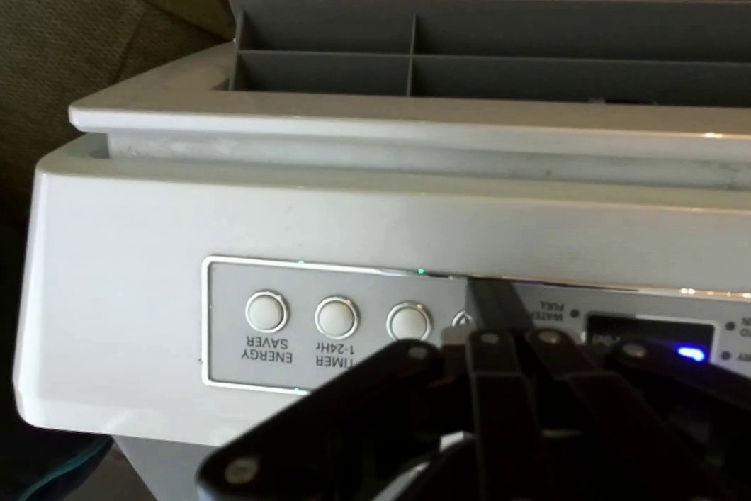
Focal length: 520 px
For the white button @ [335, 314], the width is 15 millimeters.
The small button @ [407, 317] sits 180 millimeters from the camera.
